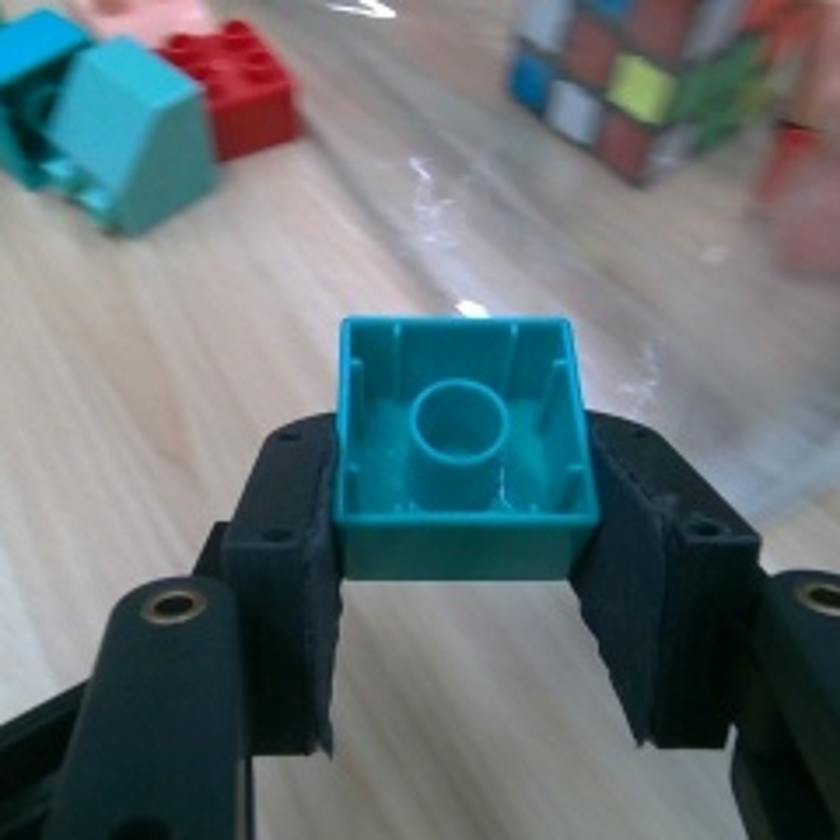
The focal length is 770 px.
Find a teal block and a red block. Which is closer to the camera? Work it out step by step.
Teal block: at (463, 488), depth: about 9.1 cm
Red block: at (229, 61), depth: about 21.0 cm
Comparison: 9.1 < 21.0
Closer to the camera: teal block
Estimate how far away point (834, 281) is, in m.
0.200
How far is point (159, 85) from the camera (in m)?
0.182
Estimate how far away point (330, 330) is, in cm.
18.5
